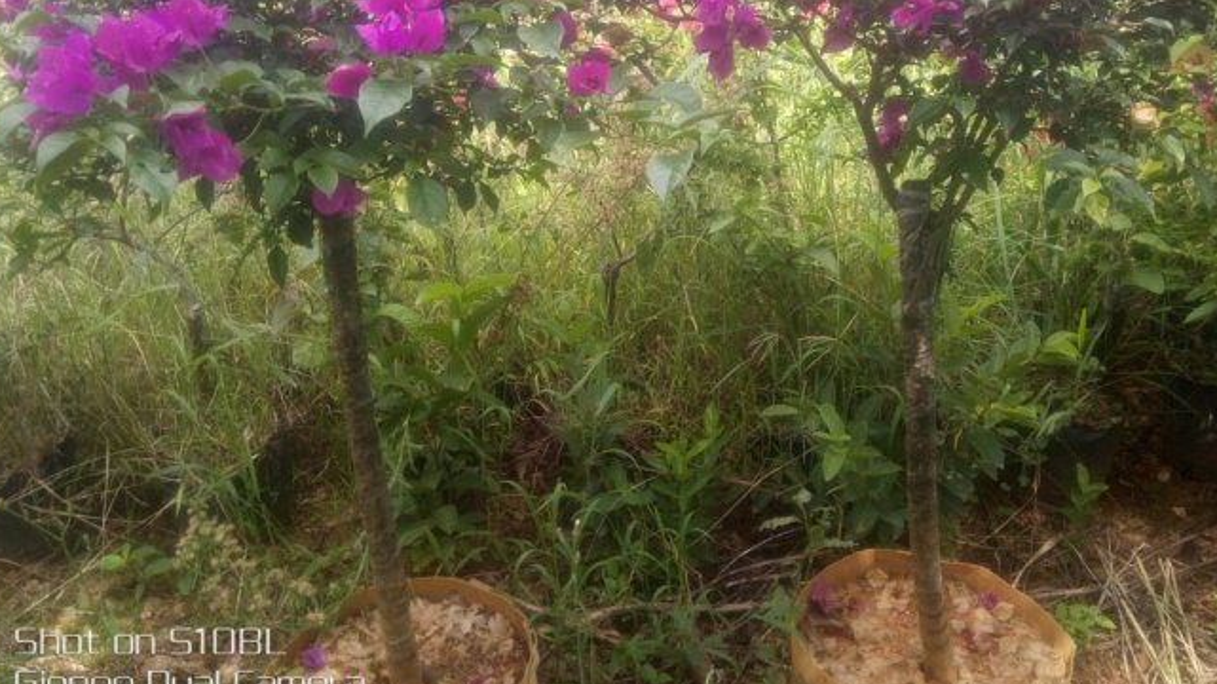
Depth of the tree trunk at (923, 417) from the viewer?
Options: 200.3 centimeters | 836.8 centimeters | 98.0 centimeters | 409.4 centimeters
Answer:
200.3 centimeters
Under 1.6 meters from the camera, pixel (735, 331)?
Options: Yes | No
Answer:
No
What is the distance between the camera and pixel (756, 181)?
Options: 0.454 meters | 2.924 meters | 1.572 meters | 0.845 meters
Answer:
2.924 meters
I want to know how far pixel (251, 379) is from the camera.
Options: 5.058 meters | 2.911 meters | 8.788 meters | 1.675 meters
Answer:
2.911 meters
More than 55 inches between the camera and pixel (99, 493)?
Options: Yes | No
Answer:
Yes
